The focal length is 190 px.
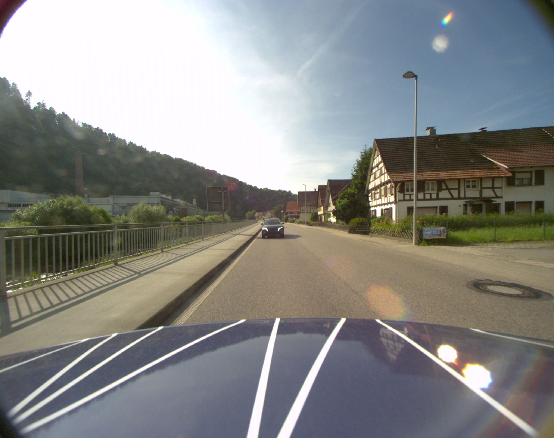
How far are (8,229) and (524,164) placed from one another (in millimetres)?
56483

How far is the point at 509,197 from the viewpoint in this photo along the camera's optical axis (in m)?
16.7

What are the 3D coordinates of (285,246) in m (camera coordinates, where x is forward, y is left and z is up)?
(11.99, -0.48, -1.56)

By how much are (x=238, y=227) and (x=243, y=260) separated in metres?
19.5

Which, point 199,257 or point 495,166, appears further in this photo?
point 495,166

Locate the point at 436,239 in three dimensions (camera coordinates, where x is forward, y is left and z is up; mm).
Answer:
(9026, -7339, -846)

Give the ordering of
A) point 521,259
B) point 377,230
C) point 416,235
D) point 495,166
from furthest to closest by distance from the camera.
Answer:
point 495,166 → point 377,230 → point 416,235 → point 521,259

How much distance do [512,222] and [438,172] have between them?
7.24 meters

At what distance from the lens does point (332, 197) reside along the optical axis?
3884cm

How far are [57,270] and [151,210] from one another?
192 feet

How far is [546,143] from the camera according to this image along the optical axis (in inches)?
733

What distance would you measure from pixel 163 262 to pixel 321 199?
4650 centimetres

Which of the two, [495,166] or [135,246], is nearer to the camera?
[135,246]

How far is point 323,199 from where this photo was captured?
50151 mm

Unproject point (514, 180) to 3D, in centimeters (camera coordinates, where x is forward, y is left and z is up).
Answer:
(1665, -2029, 349)

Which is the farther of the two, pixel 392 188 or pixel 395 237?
pixel 392 188

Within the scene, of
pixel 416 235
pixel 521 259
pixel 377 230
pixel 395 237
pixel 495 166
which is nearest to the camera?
pixel 521 259

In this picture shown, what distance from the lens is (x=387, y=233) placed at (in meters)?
11.8

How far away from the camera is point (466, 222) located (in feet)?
41.2

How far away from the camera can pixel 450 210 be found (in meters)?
17.5

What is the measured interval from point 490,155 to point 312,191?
4884 centimetres

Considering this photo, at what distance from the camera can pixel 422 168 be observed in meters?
18.6

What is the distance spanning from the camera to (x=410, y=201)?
17996 millimetres
